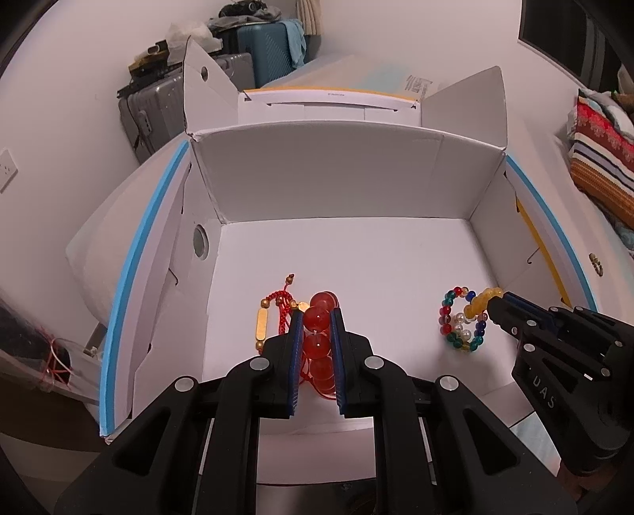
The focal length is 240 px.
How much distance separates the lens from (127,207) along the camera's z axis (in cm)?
29.5

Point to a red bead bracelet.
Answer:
(317, 337)

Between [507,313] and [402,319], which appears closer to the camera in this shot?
[507,313]

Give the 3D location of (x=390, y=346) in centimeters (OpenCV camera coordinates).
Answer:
(6.7, 7.7, 20.0)

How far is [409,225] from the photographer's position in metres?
0.278

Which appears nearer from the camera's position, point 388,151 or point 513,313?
point 513,313

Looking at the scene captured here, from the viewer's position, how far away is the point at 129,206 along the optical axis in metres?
0.295

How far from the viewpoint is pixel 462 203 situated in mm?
264

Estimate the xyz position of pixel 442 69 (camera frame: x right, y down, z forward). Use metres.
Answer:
(0.604, -0.902, 0.765)

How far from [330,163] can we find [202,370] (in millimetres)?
224

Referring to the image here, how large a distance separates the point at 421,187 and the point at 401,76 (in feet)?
2.898

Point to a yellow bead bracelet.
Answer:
(482, 301)

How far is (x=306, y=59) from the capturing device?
0.924 m

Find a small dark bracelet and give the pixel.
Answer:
(594, 262)

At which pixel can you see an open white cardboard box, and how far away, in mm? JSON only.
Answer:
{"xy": [341, 178], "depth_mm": 234}

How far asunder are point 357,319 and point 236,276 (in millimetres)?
125

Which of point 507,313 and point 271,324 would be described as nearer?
point 507,313

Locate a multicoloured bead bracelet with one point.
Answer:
(456,321)

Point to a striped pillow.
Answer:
(602,166)

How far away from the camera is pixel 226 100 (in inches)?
11.31

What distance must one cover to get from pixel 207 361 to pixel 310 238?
0.163m

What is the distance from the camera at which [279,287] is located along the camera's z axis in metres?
0.232

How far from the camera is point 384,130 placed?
0.189m
